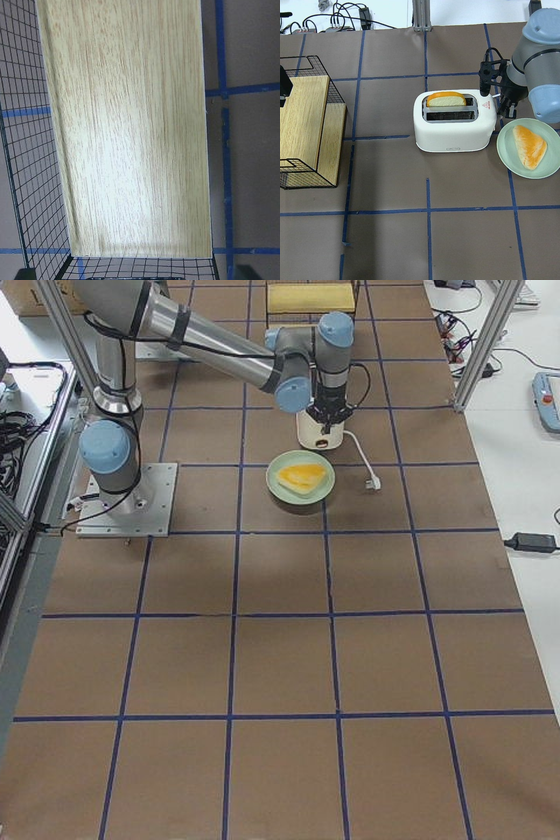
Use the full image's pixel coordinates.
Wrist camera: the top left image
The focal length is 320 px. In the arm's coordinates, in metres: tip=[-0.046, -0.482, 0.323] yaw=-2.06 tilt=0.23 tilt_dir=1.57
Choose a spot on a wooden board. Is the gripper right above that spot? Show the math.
Wooden board: at (126, 130)
Going straight down, the gripper lands at: (155, 174)
Error right in the picture: about -0.030 m
Error up in the picture: about 0.048 m
Picture right, in the arm's axes = (cos(yaw), sin(yaw)) = (cos(-2.06), sin(-2.06)) = (-0.470, -0.883)
Picture up, in the arm's axes = (-sin(yaw), cos(yaw)) = (0.883, -0.470)
Move = error right * picture right + error up * picture up = -0.030 * (-0.470, -0.883) + 0.048 * (0.883, -0.470) = (0.056, 0.004) m
Target = tip + move = (-0.046, -0.482) + (0.056, 0.004) = (0.010, -0.478) m
Length of the move = sqrt(0.056^2 + 0.004^2) = 0.056 m
Lined up (within 0.02 m)? 0.056 >= 0.02, so no
